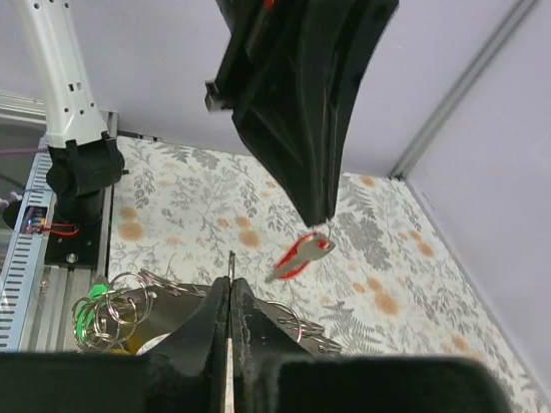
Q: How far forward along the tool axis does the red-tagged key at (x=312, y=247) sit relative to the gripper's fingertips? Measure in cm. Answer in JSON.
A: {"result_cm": 6.8}
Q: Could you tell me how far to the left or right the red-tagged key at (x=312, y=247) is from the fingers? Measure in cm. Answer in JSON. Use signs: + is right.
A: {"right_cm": 4.8}
